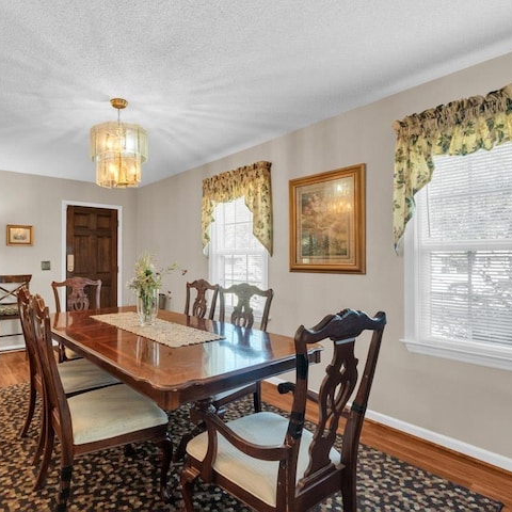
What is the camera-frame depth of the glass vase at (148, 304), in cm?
264.1
